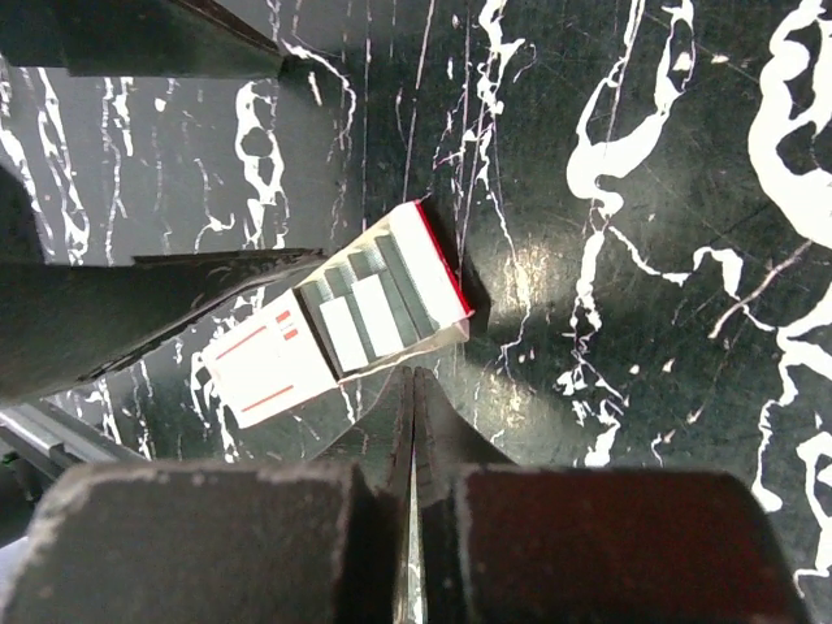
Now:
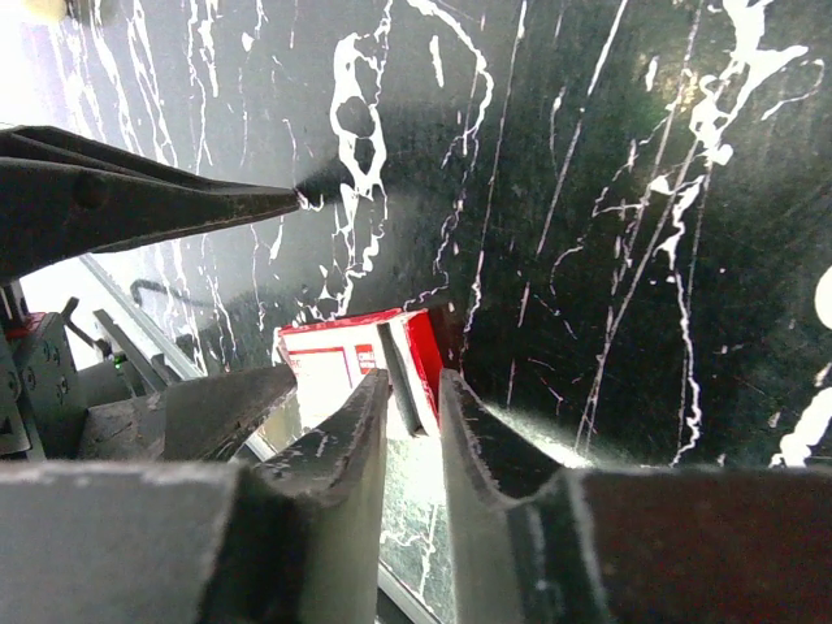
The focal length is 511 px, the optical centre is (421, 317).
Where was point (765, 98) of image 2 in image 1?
[512, 70]
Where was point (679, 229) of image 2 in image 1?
[486, 161]
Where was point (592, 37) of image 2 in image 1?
[412, 53]
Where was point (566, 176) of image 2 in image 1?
[412, 146]
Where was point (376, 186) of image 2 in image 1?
[278, 193]
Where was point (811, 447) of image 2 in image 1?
[592, 283]
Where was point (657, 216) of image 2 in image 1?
[471, 157]
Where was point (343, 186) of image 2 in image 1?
[250, 201]
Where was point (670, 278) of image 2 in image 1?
[488, 196]
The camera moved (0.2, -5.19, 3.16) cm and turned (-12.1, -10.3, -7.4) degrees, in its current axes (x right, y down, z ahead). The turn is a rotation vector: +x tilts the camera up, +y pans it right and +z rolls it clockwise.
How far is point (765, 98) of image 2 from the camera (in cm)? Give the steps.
In image 1: (512, 70)
Lens distortion: small
Corrected for the turn = (512, 70) rotated by (12.1, 10.3, 7.4) degrees = (679, -78)
Parallax in y = -78 − 98 = -176 px
Pixels from centre = -78 − 317 = -395 px
Depth = (focal length × move down − pixels from centre × move ahead) ÷ parallax = (511 × (-5.19) − (-395) × 3.16) ÷ (-176) = (-2652.09 − (-1248.2)) ÷ (-176) = -1403.89 ÷ (-176) = 8.0 cm
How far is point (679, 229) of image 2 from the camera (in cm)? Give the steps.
In image 1: (486, 161)
Lens distortion: small
Corrected for the turn = (486, 161) rotated by (12.1, 10.3, 7.4) degrees = (624, 40)
Parallax in y = 40 − 229 = -189 px
Pixels from centre = 40 − 317 = -277 px
Depth = (focal length × move down − pixels from centre × move ahead) ÷ parallax = (511 × (-5.19) − (-277) × 3.16) ÷ (-189) = (-2652.09 − (-875.32)) ÷ (-189) = -1776.77 ÷ (-189) = 9.4 cm
